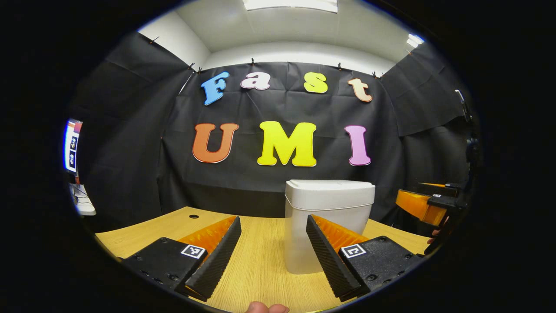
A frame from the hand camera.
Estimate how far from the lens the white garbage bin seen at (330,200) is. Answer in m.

about 0.217 m

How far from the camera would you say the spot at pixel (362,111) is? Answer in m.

about 0.762 m

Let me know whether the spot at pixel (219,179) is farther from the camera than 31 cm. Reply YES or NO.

YES

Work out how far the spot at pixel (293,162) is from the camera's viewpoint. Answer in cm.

about 75.3 cm

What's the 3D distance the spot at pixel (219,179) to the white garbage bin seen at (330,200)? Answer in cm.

about 62.8 cm

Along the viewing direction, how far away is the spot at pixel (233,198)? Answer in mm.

about 681 mm

